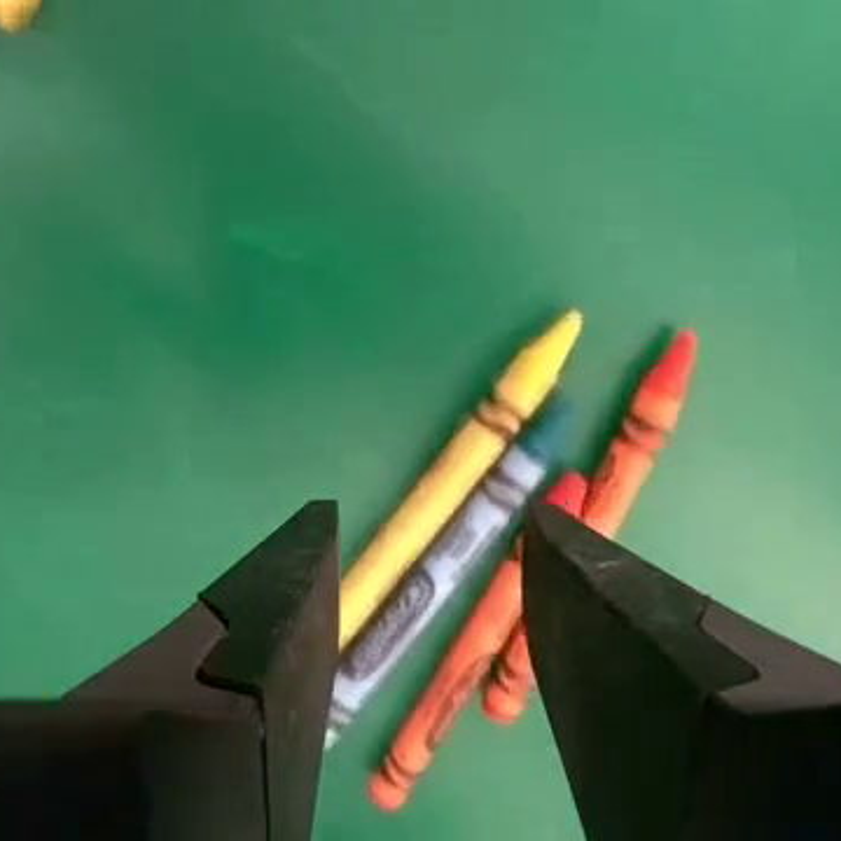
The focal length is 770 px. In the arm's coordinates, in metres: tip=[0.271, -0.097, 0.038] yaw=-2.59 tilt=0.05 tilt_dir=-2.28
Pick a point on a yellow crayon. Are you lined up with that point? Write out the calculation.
Yellow crayon: at (526, 384)
Spot straight below the gripper: (412, 430)
Gap right in the image ≈ 0.022 m
Gap up in the image ≈ 0.010 m
Image right, in the arm's axes = (cos(yaw), sin(yaw)) = (cos(-2.59), sin(-2.59)) = (-0.852, -0.524)
Image up, in the arm's axes = (-sin(yaw), cos(yaw)) = (0.524, -0.852)
Move = gap right * image right + gap up * image up = 0.022 * (-0.852, -0.524) + 0.010 * (0.524, -0.852) = (-0.014, -0.020) m
Goal = tip + move = (0.271, -0.097) + (-0.014, -0.020) = (0.257, -0.117) m
Distance to move = sqrt((-0.014)^2 + (-0.020)^2) = 0.024 m
Lined up (within 0.02 m)? 0.024 >= 0.02, so no
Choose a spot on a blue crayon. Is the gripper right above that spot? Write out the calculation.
Blue crayon: at (475, 533)
Spot straight below the gripper: (412, 430)
Gap right in the image ≈ 0.013 m
Gap up in the image ≈ -0.021 m
Image right, in the arm's axes = (cos(yaw), sin(yaw)) = (cos(-2.59), sin(-2.59)) = (-0.852, -0.524)
Image up, in the arm's axes = (-sin(yaw), cos(yaw)) = (0.524, -0.852)
Move = gap right * image right + gap up * image up = 0.013 * (-0.852, -0.524) + (-0.021) * (0.524, -0.852) = (-0.022, 0.011) m
Goal = tip + move = (0.271, -0.097) + (-0.022, 0.011) = (0.249, -0.086) m
Distance to move = sqrt((-0.022)^2 + 0.011^2) = 0.025 m
Lined up (within 0.02 m)? 0.025 >= 0.02, so no
